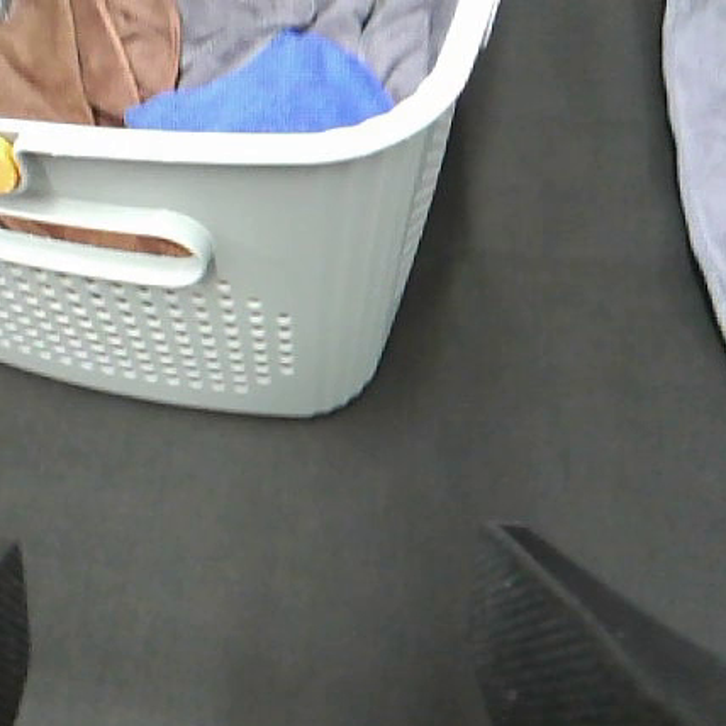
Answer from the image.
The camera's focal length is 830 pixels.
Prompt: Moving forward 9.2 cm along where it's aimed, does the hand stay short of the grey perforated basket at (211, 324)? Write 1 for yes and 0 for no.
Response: 1

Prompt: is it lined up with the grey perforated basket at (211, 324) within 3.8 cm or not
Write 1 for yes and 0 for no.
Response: 1

